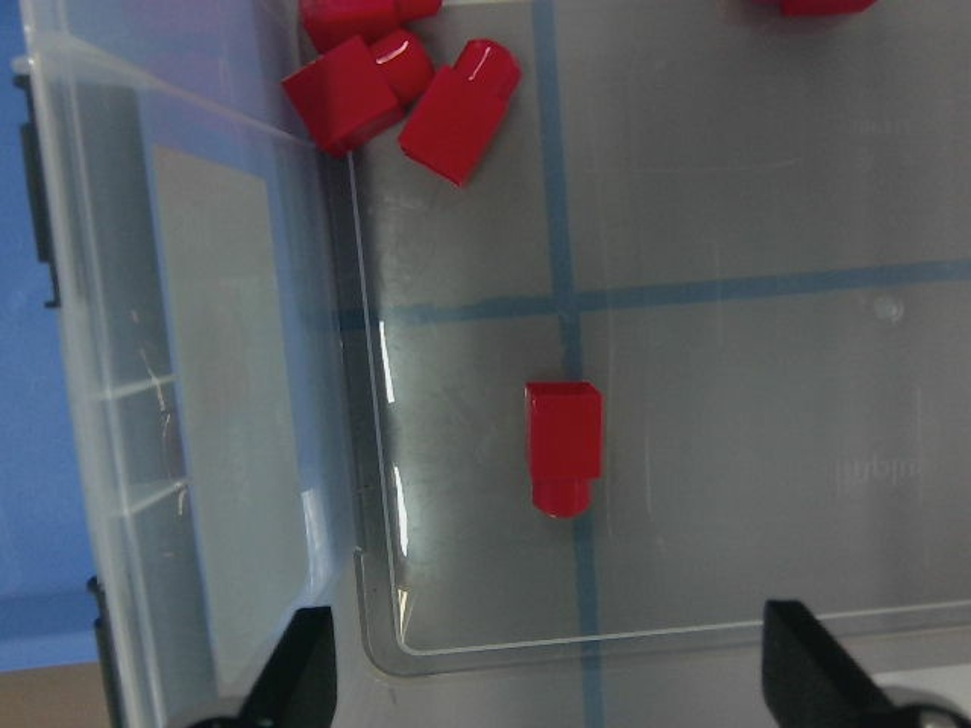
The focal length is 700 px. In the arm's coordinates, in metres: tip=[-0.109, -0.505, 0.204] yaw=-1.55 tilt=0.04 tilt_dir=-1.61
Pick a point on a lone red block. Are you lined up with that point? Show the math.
Lone red block: pixel (565, 443)
Where the gripper would land: (502, 443)
Error right in the image ~ 0.025 m
Error up in the image ~ 0.007 m
Image right, in the arm's axes = (cos(yaw), sin(yaw)) = (cos(-1.55), sin(-1.55)) = (0.021, -1.000)
Image up, in the arm's axes = (-sin(yaw), cos(yaw)) = (1.000, 0.021)
Move = error right * image right + error up * image up = 0.025 * (0.021, -1.000) + 0.007 * (1.000, 0.021) = (0.008, -0.025) m
New position = tip + move = (-0.109, -0.505) + (0.008, -0.025) = (-0.101, -0.530) m
Length of the move = sqrt(0.008**2 + (-0.025)**2) = 0.026 m
Lined up (within 0.02 m)? 0.026 >= 0.02, so no
